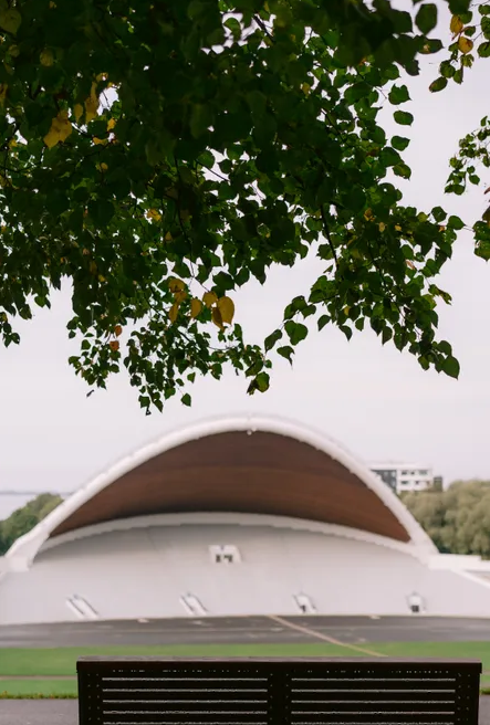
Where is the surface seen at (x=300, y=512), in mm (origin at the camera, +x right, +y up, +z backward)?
(2768, -7503, -52045)

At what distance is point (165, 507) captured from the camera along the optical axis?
5095cm

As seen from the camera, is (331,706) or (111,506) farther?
(111,506)

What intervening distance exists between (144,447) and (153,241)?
35.7 m

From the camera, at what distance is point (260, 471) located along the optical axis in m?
46.4

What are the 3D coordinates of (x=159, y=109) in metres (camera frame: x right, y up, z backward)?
(-0.24, 0.72, -3.01)

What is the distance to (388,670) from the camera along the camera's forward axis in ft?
16.1

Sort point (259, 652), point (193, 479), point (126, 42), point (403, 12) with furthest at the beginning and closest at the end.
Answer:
point (193, 479) → point (259, 652) → point (126, 42) → point (403, 12)

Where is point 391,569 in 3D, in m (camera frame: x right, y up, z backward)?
(6.82, -9.69, -48.40)

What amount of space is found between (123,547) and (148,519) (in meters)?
3.44

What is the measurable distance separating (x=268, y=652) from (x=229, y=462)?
23213mm

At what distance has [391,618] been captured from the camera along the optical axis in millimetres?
38961

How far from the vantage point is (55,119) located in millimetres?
3969

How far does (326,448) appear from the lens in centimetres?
4201

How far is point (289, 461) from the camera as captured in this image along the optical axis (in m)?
44.6

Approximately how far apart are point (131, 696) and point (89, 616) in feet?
123

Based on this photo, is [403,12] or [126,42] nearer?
[403,12]

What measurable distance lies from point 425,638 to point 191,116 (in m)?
28.2

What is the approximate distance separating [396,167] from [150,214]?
2299 millimetres

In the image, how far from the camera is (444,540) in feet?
239

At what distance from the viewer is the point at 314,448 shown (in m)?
42.1

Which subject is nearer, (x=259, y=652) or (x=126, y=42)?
(x=126, y=42)

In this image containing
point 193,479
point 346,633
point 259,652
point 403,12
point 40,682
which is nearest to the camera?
point 403,12
